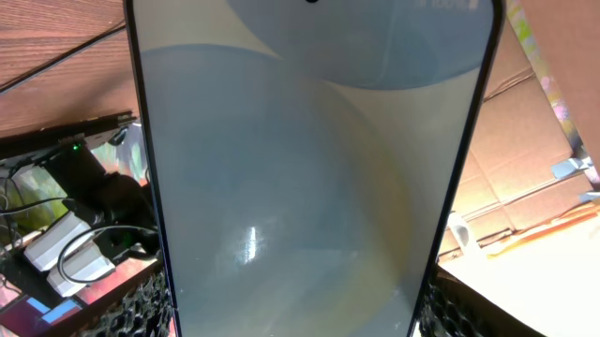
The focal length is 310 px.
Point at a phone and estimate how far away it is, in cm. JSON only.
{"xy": [309, 95], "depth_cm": 6.8}
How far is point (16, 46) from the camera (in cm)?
25.9
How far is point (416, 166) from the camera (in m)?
0.073
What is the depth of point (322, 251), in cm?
8.1
